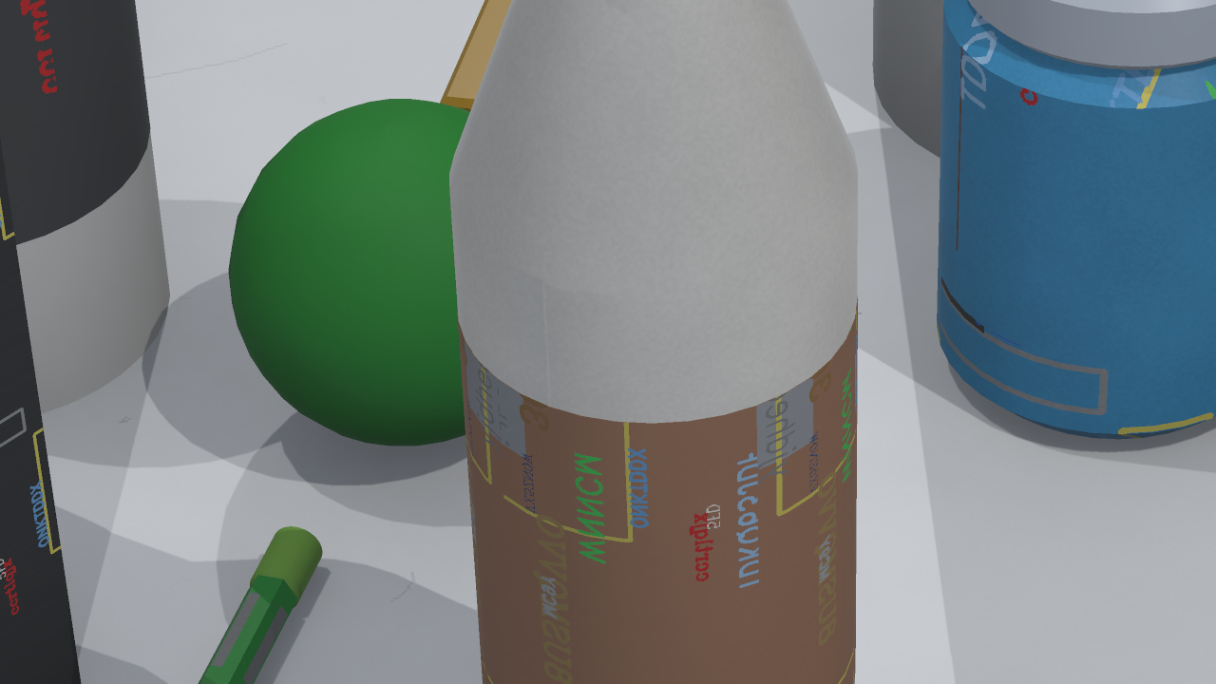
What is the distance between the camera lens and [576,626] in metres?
0.62

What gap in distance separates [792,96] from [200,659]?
0.651 feet

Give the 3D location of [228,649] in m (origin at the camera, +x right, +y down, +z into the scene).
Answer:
(-0.066, 0.054, 0.714)

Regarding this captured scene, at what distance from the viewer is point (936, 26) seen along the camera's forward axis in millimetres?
823

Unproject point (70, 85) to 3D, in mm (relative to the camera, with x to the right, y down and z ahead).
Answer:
(-98, -47, 748)

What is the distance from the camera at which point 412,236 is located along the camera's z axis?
0.73 m

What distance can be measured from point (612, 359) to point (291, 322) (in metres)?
0.16

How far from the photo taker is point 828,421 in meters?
0.61

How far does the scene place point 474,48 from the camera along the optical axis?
793 millimetres

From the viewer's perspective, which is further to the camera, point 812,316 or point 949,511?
point 949,511

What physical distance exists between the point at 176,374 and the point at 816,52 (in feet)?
0.55

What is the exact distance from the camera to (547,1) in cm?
57.0

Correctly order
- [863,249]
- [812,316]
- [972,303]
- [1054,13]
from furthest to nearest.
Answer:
1. [863,249]
2. [972,303]
3. [1054,13]
4. [812,316]

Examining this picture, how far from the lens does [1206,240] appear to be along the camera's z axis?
734 mm

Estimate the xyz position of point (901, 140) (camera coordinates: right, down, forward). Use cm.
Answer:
(6.1, -4.2, 84.6)

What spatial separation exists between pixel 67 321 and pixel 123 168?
31 mm

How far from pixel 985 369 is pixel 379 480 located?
0.12 m

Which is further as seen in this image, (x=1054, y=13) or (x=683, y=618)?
(x=1054, y=13)

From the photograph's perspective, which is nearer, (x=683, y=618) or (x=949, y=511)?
(x=683, y=618)

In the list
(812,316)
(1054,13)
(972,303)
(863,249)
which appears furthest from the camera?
(863,249)

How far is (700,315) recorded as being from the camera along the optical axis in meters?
0.58

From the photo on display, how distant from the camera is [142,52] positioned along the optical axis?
882 mm

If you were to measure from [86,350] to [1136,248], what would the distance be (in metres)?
0.20
